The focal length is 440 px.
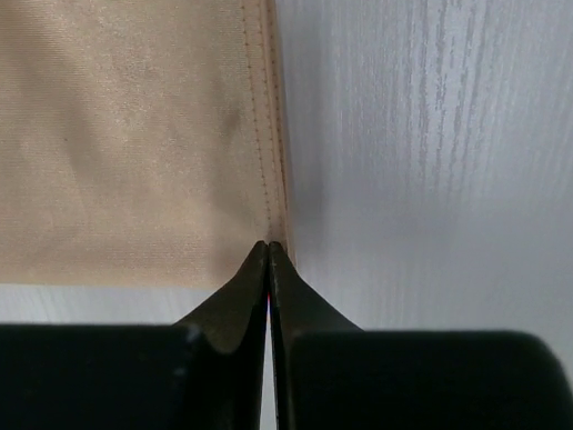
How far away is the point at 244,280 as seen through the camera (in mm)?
106

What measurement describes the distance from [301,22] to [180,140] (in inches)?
2.05

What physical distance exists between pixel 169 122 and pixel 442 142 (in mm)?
84

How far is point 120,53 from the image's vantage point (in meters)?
0.126

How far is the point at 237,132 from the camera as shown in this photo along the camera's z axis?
0.442 ft

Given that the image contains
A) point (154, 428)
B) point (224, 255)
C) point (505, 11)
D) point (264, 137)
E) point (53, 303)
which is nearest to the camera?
point (154, 428)

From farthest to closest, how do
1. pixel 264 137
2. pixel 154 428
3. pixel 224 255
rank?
pixel 224 255 > pixel 264 137 > pixel 154 428

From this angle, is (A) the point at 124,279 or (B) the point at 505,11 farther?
(A) the point at 124,279

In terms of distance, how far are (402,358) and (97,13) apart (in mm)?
128

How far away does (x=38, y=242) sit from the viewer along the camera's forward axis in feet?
0.537

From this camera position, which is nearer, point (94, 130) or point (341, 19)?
point (341, 19)

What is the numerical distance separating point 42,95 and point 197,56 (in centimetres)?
5.3

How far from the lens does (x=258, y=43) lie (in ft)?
0.398

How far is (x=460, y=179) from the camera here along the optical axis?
0.137 m

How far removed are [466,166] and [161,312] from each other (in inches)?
5.06

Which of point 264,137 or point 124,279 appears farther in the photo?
point 124,279

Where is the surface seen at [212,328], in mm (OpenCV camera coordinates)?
(-13, 20, 77)

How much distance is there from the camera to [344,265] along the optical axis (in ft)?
0.515

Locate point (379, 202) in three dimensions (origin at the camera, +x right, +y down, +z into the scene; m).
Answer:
(0.030, -0.004, 0.143)

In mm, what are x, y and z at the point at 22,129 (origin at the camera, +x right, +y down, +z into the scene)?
(-88, -28, 140)

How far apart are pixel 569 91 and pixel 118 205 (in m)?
0.145

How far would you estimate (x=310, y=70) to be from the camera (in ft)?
0.407

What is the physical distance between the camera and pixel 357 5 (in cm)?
11.4
